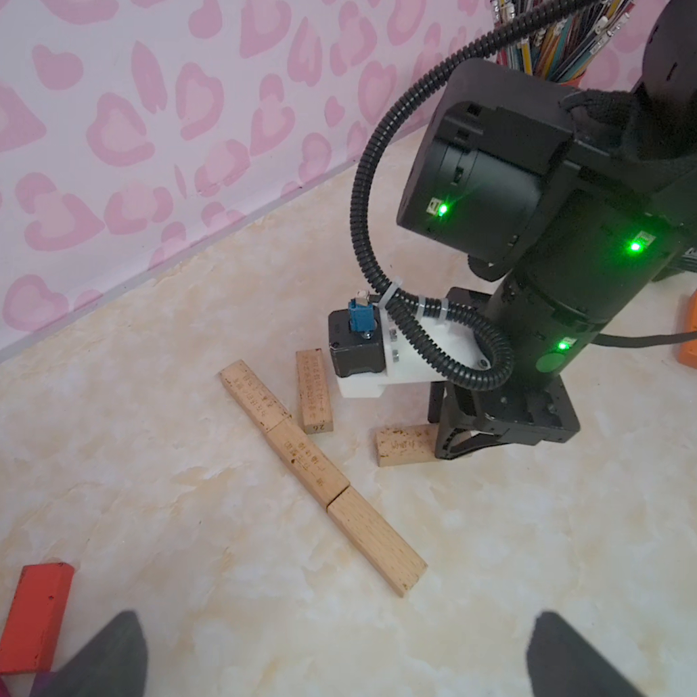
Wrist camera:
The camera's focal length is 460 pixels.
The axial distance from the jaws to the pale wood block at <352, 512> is 18.7 cm.
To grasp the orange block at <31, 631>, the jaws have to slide left.
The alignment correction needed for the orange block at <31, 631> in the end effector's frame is 19.4 cm left and 17.9 cm down.
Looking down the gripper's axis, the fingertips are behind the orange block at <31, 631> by 12.7 cm.
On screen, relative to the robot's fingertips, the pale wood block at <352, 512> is higher.
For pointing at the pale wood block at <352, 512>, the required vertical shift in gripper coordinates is down.
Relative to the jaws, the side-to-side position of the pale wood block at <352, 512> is 1.1 cm right.
